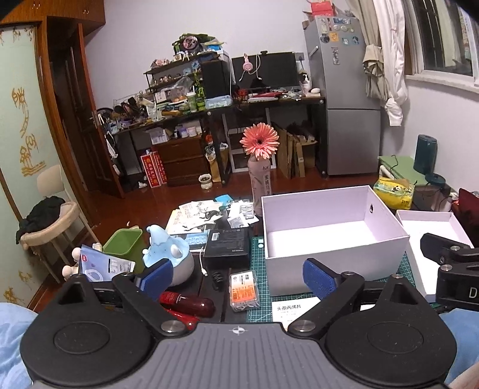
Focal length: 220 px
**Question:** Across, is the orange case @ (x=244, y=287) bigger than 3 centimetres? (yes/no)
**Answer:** yes

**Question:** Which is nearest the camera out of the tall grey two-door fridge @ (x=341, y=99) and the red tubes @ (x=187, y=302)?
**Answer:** the red tubes

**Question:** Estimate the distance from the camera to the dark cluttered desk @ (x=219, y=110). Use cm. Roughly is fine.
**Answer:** approx. 164 centimetres

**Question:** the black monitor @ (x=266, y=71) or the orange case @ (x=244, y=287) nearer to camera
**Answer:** the orange case

